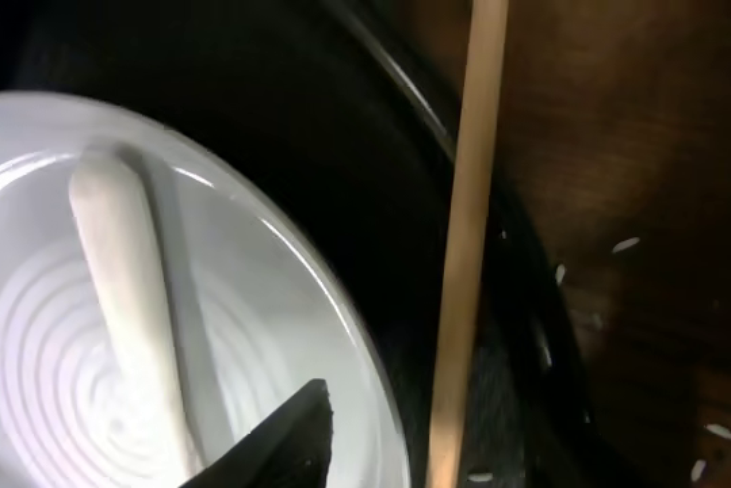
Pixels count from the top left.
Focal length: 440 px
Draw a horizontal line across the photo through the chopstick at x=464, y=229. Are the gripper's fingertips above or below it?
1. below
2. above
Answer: 1. below
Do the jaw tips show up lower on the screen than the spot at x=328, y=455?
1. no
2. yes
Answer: 1. no
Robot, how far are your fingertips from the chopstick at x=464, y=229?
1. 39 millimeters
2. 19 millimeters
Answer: 1. 39 millimeters
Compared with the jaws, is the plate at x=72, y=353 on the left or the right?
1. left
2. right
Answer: 1. left
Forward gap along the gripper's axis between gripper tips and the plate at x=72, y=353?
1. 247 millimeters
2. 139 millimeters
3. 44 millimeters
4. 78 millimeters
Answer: 3. 44 millimeters
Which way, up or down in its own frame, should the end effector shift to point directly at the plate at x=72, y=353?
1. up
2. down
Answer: 2. down
